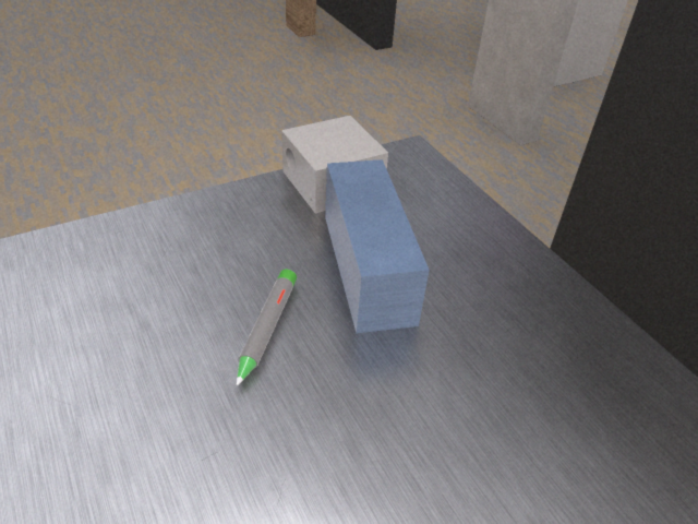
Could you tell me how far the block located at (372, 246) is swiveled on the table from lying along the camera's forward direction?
14 deg
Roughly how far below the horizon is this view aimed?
42 deg
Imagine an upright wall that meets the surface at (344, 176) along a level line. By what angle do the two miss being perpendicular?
0 deg
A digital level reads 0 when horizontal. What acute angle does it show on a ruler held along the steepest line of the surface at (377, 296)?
90 deg
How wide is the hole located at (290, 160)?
2.1 cm
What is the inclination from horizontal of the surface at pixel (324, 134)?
0 deg
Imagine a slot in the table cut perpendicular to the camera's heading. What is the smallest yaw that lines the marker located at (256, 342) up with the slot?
76 deg
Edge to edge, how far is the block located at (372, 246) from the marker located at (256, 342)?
3.3 cm
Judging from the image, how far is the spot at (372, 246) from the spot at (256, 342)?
9.6 cm
